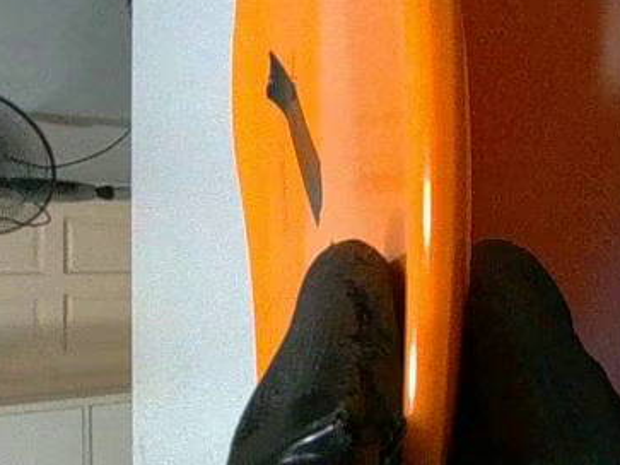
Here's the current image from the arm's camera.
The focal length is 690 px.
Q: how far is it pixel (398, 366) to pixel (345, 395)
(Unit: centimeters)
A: Somewhere around 0.8 centimetres.
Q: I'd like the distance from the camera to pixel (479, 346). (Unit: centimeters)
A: Approximately 6.7 centimetres.
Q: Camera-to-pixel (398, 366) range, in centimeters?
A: The depth is 6.8 centimetres.
